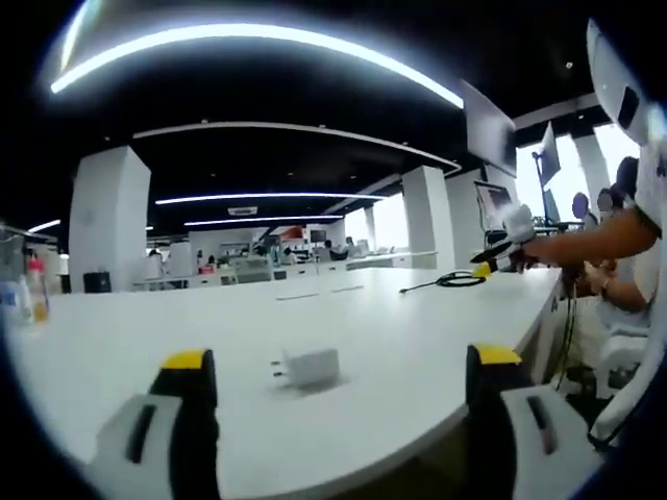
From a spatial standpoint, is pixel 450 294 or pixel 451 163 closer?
pixel 450 294

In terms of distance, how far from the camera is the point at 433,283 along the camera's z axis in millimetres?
629

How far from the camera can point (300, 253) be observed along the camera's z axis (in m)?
6.472

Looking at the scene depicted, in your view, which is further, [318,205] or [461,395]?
[318,205]

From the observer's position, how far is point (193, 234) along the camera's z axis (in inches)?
211.48

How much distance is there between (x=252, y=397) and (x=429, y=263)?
472.7cm

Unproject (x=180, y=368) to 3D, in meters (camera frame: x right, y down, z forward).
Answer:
(-0.070, 0.053, 0.069)

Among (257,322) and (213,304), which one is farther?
(213,304)

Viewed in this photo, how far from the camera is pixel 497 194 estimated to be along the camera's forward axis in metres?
0.868

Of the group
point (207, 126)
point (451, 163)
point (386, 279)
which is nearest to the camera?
point (386, 279)

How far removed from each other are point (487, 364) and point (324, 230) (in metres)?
6.279

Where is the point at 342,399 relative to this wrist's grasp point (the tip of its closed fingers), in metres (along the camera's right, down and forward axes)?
(0.006, 0.077, 0.030)

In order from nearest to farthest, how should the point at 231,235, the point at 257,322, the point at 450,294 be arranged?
the point at 257,322 → the point at 450,294 → the point at 231,235

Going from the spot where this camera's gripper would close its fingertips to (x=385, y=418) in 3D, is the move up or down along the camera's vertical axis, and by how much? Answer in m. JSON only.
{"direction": "down", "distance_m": 0.073}

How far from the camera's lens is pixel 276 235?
20.057 feet

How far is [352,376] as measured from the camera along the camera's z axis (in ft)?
0.629

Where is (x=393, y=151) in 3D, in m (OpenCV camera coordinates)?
(1.113, -1.949, 3.999)

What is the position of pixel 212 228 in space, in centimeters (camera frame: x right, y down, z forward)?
(-356.7, -57.6, 549.9)

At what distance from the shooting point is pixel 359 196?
5987 millimetres

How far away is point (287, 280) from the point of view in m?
1.170

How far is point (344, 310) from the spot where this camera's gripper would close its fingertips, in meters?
0.341

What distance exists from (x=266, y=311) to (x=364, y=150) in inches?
158.49

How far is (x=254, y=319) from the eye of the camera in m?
0.428

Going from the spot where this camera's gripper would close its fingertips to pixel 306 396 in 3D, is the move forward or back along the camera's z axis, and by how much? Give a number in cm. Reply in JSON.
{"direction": "forward", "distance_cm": 3.7}

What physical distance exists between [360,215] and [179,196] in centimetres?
494.0

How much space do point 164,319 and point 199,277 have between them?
6.922ft

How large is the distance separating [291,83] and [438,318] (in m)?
2.734
